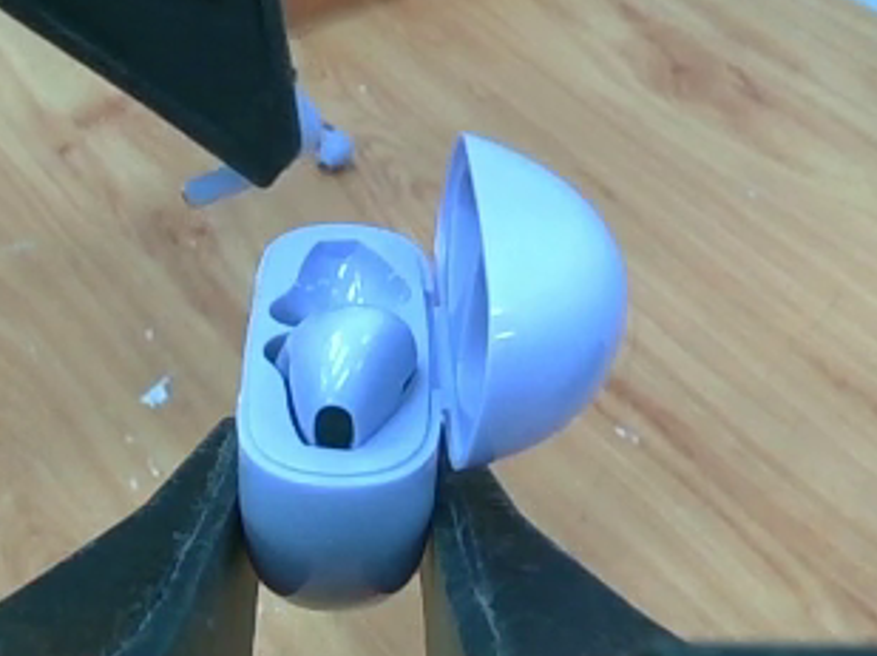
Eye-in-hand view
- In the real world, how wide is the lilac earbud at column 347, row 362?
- That'd be about 0.014 m.
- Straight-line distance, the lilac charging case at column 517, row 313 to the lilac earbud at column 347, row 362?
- The distance is about 0.019 m.
